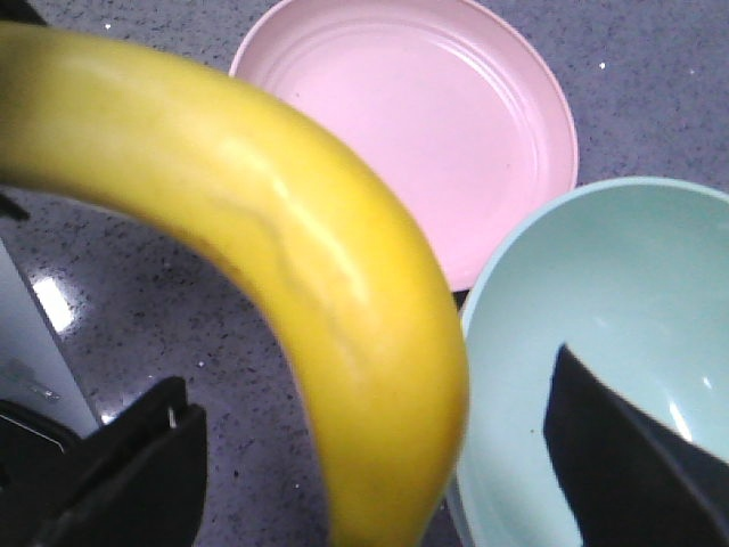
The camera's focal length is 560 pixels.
I'd like the distance from the camera to the plate at (432, 127).
Answer: 33.5 centimetres
please estimate depth for the banana at (286, 250)
Answer: 10.3 centimetres
For this image, determine the depth of the surface at (518, 259).
Answer: 23.5 centimetres
Measure the banana at (286, 250) to the surface at (660, 29), straight line.
Answer: 42.5 centimetres
